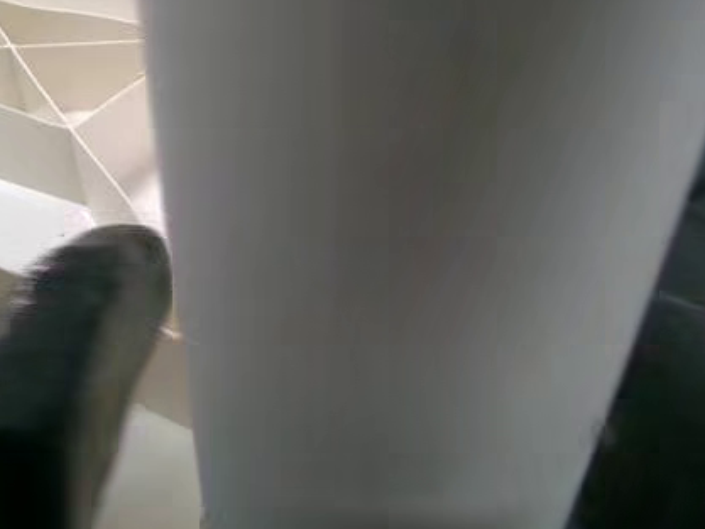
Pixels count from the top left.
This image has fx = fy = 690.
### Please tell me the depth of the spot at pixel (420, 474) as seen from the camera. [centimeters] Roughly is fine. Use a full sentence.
Along the camera's viewing axis, the spot at pixel (420, 474) is 6 cm out.

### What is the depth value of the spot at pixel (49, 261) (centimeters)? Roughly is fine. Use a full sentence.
The distance from the camera to the spot at pixel (49, 261) is 8 cm.

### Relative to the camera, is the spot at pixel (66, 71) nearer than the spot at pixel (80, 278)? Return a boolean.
False

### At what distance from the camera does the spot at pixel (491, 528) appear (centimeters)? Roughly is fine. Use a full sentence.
The camera's distance to the spot at pixel (491, 528) comes out to 7 cm.

